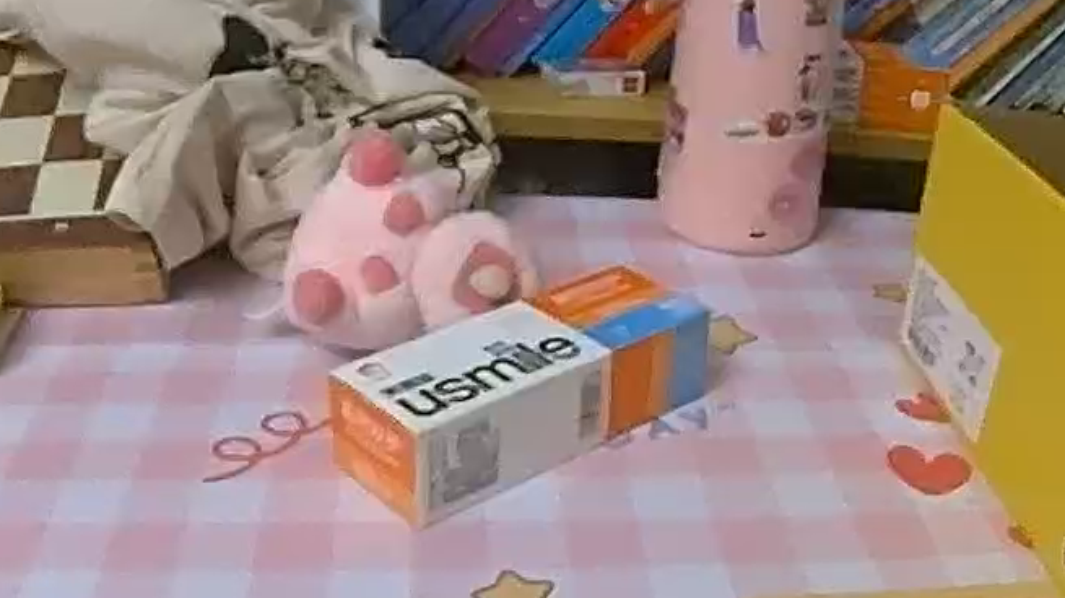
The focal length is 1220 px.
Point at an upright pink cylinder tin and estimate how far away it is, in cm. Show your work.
Location: (755, 86)
Edge pixels: (673, 77), (831, 97)
Size in the image = sqrt((831 - 673)^2 + (97 - 77)^2) = 159 px
Real size: about 8.0 cm
Depth = focal length * real size / size in the image = 1220 * 8.0 / 159 = 61.4 cm
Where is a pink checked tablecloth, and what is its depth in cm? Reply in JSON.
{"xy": [80, 550], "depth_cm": 38.3}
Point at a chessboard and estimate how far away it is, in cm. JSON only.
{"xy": [15, 160], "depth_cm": 50.2}
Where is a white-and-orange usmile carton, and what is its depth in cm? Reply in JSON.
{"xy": [527, 395], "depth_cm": 42.2}
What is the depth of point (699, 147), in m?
0.603
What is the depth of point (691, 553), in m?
0.414
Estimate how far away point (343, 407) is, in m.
0.418
